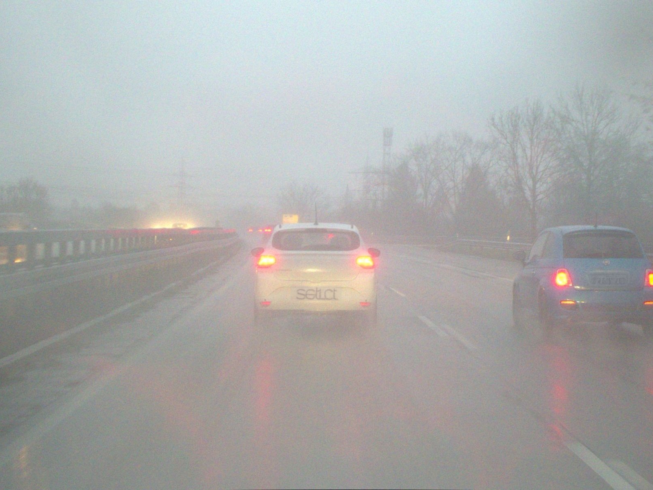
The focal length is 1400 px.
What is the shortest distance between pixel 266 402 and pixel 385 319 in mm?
1869

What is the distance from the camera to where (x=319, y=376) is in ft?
59.5

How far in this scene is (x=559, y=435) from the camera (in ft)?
56.7

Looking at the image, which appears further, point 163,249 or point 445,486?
point 163,249

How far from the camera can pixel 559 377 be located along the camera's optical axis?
17.3 meters

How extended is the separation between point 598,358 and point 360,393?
3086 millimetres

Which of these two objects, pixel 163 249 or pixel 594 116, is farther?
pixel 163 249

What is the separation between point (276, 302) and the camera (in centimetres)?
1817

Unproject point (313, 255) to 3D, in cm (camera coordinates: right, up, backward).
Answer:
(-17, -13, -1817)

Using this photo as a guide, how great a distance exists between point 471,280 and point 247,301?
2.95 meters

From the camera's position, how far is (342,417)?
18100 millimetres

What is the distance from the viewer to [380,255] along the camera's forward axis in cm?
1826

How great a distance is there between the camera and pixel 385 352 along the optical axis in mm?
18098

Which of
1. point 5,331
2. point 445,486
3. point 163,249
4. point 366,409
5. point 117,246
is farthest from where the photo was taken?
point 163,249

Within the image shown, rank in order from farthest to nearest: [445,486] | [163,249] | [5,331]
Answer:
[163,249] → [5,331] → [445,486]

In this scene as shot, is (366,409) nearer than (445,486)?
No

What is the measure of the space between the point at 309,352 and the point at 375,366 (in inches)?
34.7

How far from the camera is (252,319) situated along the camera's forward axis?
59.6 ft

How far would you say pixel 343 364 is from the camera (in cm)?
1815

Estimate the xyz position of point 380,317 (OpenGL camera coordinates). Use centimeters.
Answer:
(71, -94, -1823)

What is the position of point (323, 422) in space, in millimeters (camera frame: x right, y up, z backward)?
(-35, -2272, -18082)

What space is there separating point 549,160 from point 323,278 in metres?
3.26

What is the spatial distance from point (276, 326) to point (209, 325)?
87cm
